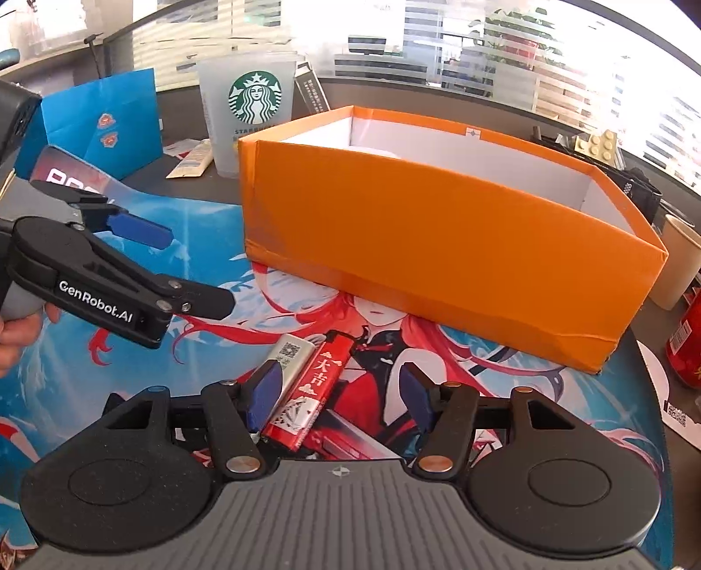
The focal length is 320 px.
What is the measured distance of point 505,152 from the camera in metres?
0.29

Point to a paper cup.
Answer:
(675, 263)

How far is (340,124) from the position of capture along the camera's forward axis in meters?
0.33

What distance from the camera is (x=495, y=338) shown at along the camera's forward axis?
0.20 meters

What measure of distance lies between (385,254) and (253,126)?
29.9 centimetres

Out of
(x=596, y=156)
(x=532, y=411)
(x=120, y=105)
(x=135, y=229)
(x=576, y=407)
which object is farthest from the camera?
(x=120, y=105)

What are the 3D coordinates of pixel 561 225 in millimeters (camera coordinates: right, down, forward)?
(115, -34, 137)

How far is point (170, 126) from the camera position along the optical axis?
2.146ft

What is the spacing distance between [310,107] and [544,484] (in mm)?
476

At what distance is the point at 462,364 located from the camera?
0.19m

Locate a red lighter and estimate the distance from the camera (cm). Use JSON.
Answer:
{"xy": [313, 390], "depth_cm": 15.4}

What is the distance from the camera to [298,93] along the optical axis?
40.0 cm

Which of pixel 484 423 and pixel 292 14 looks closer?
pixel 484 423

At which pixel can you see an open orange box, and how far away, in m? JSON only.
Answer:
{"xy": [416, 241], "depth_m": 0.183}

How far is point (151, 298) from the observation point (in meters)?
0.11

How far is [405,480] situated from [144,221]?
24.5cm

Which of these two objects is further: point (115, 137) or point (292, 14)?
point (292, 14)

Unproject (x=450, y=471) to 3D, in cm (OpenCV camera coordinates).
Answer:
(2.1, 3.4, 5.3)

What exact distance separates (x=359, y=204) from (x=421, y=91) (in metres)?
0.36

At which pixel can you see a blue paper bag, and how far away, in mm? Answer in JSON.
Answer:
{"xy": [101, 119], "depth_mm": 375}

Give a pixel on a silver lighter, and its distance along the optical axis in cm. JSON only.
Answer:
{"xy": [289, 355], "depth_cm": 17.1}

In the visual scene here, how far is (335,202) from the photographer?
193 millimetres
